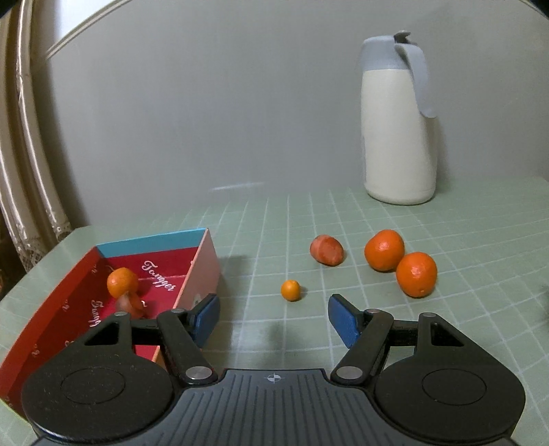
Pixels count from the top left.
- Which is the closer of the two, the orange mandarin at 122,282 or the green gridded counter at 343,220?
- Of the orange mandarin at 122,282 and the green gridded counter at 343,220, the shallower in depth is the orange mandarin.
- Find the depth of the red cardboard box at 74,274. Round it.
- From the lens, the red cardboard box at 74,274 is about 23 cm away.
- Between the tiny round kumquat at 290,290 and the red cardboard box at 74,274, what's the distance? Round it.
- Measured point to point, the tiny round kumquat at 290,290 and the red cardboard box at 74,274 are 25 cm apart.
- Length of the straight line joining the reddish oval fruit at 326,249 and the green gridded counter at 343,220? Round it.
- Measured point to point, the reddish oval fruit at 326,249 and the green gridded counter at 343,220 are 11 cm apart.
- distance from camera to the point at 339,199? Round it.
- The point at 339,199 is at a depth of 42 cm.
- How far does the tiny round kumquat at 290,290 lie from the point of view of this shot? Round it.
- The depth of the tiny round kumquat at 290,290 is 23 cm.
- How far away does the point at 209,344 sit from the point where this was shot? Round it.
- In camera coordinates, the point at 209,344 has a depth of 20 cm.
